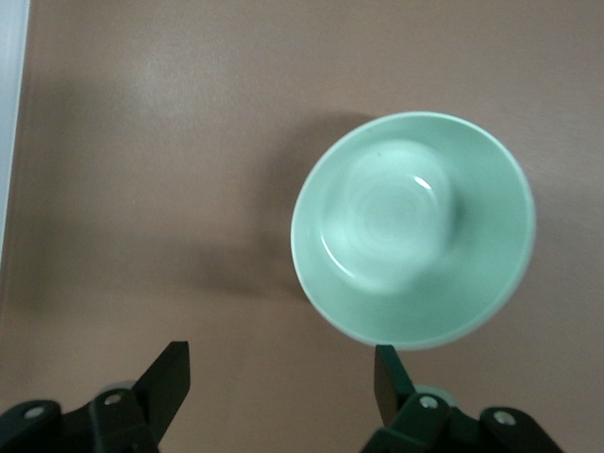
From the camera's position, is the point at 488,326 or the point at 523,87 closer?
the point at 523,87

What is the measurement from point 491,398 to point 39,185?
0.322 metres

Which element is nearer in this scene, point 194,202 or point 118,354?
point 194,202

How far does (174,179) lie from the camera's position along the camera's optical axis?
0.214 metres

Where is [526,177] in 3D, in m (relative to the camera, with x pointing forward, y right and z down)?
(0.217, 0.132, -0.031)

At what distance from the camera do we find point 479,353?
0.243 m

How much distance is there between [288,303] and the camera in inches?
9.17

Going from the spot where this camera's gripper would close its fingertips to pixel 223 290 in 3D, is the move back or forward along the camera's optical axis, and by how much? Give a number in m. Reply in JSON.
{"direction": "forward", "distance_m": 0.066}

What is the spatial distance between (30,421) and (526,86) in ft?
0.855

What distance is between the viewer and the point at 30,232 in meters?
0.220

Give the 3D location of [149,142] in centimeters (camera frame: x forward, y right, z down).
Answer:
(20.8, -8.9, -5.1)

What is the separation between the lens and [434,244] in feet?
0.729

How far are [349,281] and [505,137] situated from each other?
124 mm

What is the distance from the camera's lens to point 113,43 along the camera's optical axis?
0.644 feet

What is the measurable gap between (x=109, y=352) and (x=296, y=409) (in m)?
0.131

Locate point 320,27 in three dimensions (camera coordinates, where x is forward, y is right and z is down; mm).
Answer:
(196, 8, -109)

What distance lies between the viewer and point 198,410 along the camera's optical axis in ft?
0.821

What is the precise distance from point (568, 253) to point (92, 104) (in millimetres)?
298

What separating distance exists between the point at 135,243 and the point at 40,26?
12.6 centimetres

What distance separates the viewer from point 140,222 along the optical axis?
0.219 m

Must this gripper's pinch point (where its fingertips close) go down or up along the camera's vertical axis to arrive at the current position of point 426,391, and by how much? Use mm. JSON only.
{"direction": "down", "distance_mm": 44}

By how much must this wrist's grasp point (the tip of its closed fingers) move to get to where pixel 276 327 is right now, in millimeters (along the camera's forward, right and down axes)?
(72, -8, 0)

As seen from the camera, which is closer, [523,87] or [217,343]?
[523,87]

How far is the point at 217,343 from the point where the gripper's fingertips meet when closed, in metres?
0.089

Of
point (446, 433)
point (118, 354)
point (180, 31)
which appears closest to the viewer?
point (446, 433)

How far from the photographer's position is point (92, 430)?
0.097 m

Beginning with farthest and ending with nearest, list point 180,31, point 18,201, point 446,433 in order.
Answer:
1. point 18,201
2. point 180,31
3. point 446,433
